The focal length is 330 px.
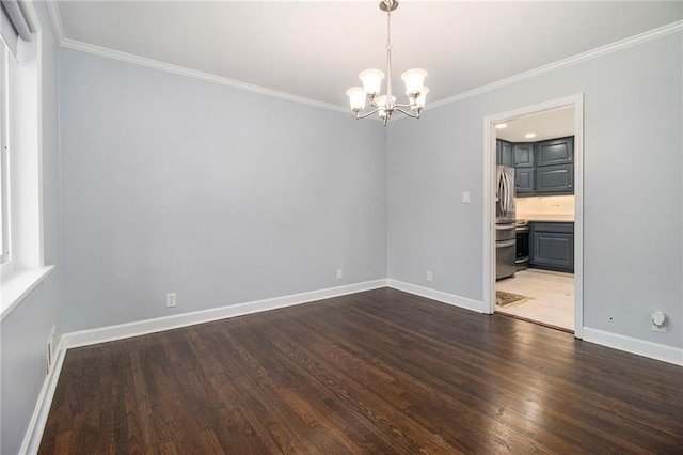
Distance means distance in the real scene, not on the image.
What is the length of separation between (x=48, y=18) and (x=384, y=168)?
12.0 ft

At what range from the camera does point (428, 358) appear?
8.29ft

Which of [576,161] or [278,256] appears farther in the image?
[278,256]

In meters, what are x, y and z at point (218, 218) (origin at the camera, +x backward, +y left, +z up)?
(-3.34, 1.25, 0.09)

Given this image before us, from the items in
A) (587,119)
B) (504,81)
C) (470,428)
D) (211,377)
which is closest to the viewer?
(470,428)

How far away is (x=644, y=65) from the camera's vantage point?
99.5 inches

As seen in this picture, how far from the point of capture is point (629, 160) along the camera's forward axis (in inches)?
103

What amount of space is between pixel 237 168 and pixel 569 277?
546 centimetres

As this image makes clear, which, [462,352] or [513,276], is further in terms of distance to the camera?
[513,276]

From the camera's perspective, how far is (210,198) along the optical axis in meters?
3.29

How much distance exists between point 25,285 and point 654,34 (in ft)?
14.0

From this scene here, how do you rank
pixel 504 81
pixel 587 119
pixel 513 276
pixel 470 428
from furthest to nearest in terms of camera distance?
pixel 513 276
pixel 504 81
pixel 587 119
pixel 470 428

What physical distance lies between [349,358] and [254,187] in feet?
6.68

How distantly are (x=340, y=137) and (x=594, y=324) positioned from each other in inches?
130

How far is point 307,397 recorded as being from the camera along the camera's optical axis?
2004mm

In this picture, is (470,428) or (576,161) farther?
(576,161)

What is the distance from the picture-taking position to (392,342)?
2834 mm

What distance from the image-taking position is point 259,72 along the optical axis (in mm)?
3146

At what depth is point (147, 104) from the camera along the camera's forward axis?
2.95 metres

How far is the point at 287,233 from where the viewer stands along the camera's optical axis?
3.84m

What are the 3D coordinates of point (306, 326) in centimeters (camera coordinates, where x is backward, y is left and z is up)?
(-322, 34, -96)

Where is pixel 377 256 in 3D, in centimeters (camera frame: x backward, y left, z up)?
(-470, -51, -42)

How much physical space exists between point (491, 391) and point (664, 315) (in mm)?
1576
